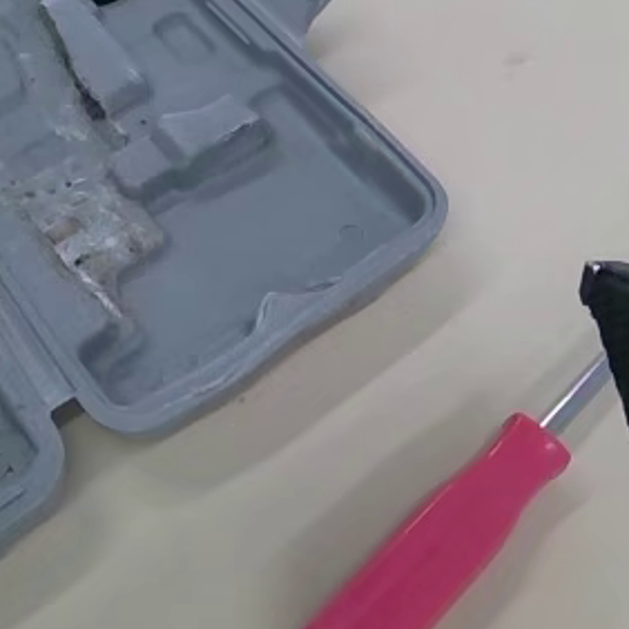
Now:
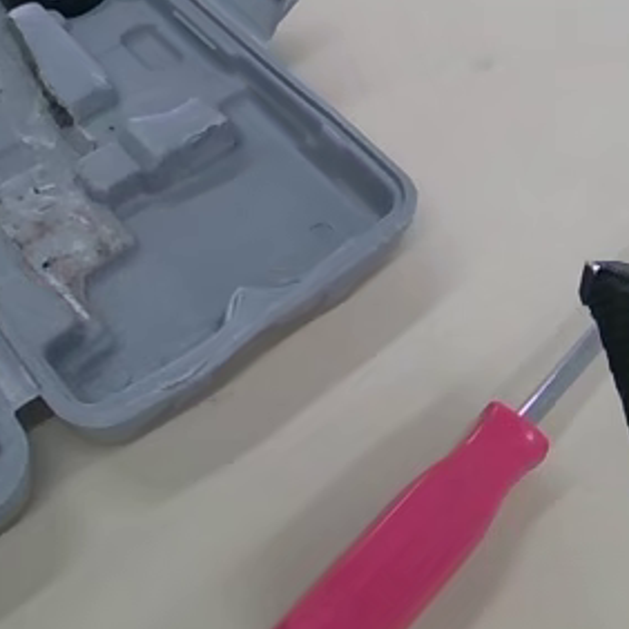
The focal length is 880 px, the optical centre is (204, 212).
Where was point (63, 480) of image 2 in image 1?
[95, 477]
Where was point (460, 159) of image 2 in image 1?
[491, 160]
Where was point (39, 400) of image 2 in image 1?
[73, 401]
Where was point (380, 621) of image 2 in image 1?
[401, 628]
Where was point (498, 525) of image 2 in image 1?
[517, 532]
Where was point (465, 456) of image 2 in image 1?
[487, 467]
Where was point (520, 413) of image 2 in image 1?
[542, 424]
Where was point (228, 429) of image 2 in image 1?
[256, 430]
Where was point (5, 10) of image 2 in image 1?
out of view
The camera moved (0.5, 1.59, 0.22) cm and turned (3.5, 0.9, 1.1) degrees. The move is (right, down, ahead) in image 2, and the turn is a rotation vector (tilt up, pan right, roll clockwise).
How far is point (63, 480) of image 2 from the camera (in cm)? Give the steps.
Match in image 1: (95, 477)
Lens distortion: small
Without the rotation = (95, 477) rotated by (-3.5, -0.9, -1.1) degrees = (84, 540)
Parallax in y = 540 - 480 = 60 px
Pixels from centre = 540 - 212 = 328 px
Depth = (focal length * move down - pixels from centre * move ahead) / parallax = (880 * 1.59 - 328 * 0.22) / 60 = (1399.2 - 72.16) / 60 = 1327.04 / 60 = 22.1 cm
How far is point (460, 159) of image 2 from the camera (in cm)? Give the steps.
Match in image 1: (491, 160)
Lens distortion: small
Without the rotation = (491, 160) rotated by (-3.5, -0.9, -1.1) degrees = (475, 209)
Parallax in y = 209 - 159 = 50 px
Pixels from centre = 209 - 212 = -3 px
Depth = (focal length * move down - pixels from centre * move ahead) / parallax = (880 * 1.59 - (-3) * 0.22) / 50 = (1399.2 - (-0.66)) / 50 = 1399.86 / 50 = 28.0 cm
